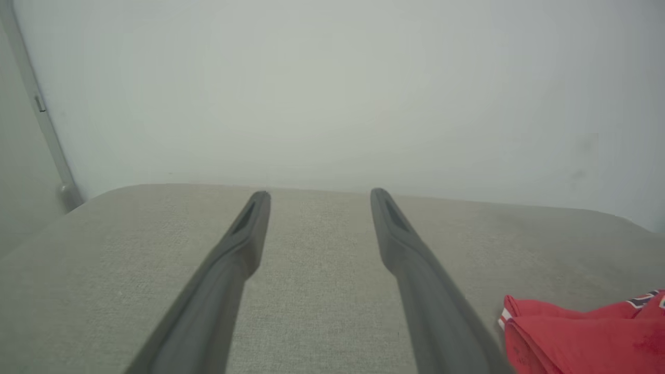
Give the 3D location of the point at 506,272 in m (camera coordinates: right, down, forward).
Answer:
(0.225, 0.122, 0.322)

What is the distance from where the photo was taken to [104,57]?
0.55 meters

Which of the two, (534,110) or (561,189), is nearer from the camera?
(534,110)

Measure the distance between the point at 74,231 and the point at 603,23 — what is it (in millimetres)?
1093

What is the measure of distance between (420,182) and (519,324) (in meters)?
0.48

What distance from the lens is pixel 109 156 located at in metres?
0.65

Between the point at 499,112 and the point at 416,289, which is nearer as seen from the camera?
the point at 416,289

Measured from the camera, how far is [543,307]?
270 mm

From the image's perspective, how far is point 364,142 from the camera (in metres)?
0.65

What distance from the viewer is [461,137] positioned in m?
0.65

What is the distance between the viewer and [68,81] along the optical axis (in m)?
0.57

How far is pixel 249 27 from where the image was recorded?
1.747 feet

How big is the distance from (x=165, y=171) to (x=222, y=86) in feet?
0.94

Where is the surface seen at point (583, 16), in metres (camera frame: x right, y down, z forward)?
(0.567, -0.363, 0.538)

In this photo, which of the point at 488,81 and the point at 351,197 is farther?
the point at 488,81

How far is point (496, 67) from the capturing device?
22.80 inches

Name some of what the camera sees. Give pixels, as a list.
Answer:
- garment (582, 333)

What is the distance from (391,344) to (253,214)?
0.22 metres
